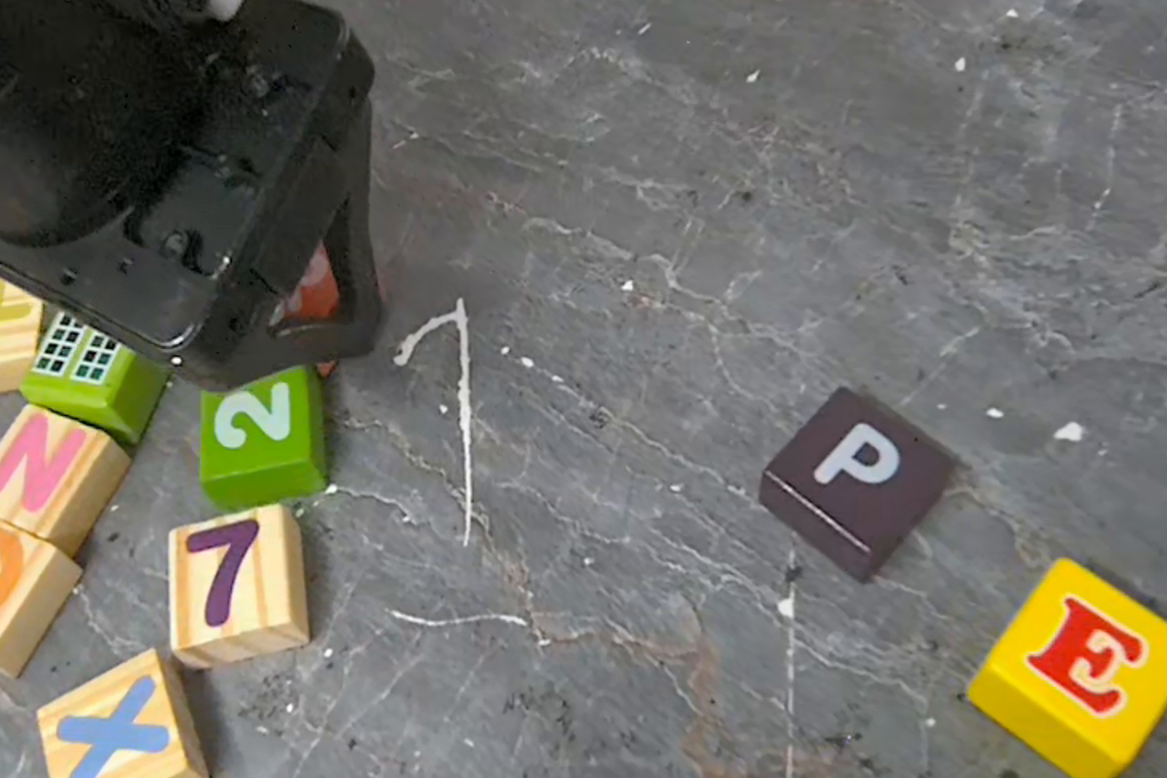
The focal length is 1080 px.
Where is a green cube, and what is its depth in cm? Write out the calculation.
Position in the image: (264, 423)
Edge pixels: (200, 453), (325, 428)
Size in pixels = sqrt((325 - 200)^2 + (453 - 428)^2) = 127 px
True size: about 3.2 cm
Distance from the camera = focal length * true size / size in pixels = 1080 * 3.2 / 127 = 27.2 cm
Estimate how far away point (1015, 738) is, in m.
0.22
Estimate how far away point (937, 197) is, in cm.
28.9
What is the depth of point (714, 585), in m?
0.25
